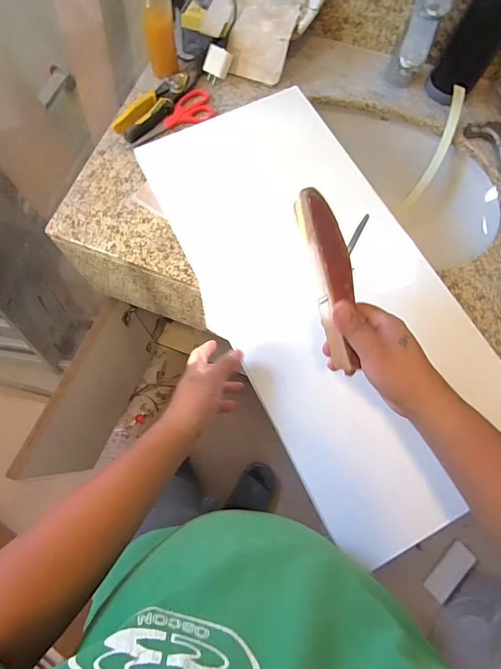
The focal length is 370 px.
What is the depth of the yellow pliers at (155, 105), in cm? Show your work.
Edge pixels: (119, 134), (203, 59)
True size parallel to the image plane ~ 20.3 cm
Size in pixels = sqrt((203 - 119)**2 + (134 - 59)**2) = 113 px
Depth = focal length * true size / size in pixels = 370 * 20.3 / 113 = 66.5 cm
